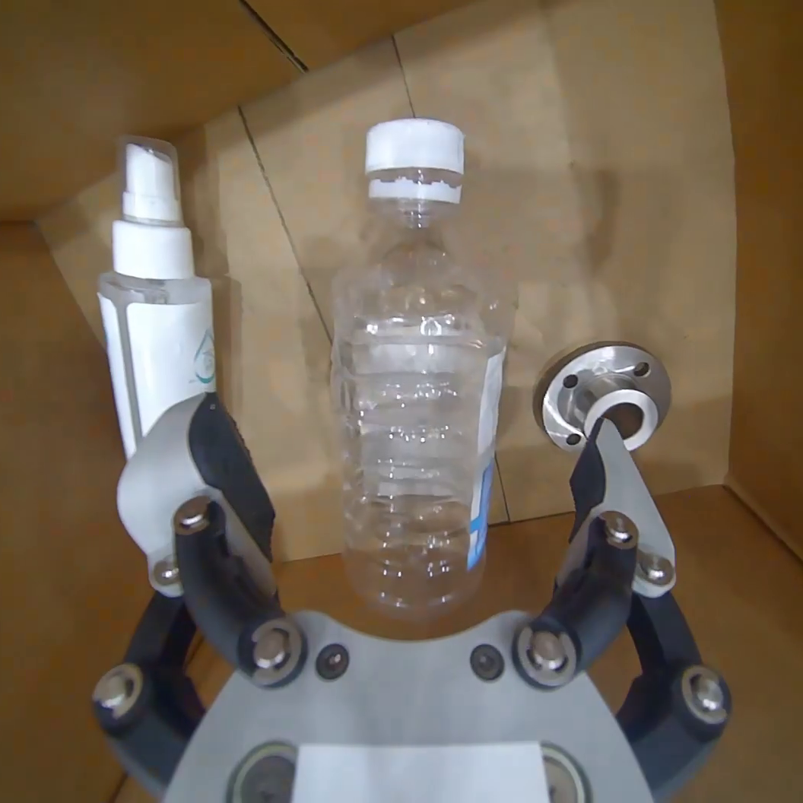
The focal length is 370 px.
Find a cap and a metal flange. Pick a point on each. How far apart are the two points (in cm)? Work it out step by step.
Cap: at (416, 163), depth ≈ 10.4 cm
Metal flange: at (606, 399), depth ≈ 15.6 cm
Offset across the image ≈ 10.7 cm
Depth offset = 15.6 - 10.4 = 5.2 cm
Distance = √(offset across the image² + depth offset²) = √(10.7² + 5.2²) = 11.9 cm
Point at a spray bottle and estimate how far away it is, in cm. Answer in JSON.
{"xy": [157, 320], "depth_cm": 13.2}
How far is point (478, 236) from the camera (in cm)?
14.6
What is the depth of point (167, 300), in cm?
13.3
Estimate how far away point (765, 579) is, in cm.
13.4
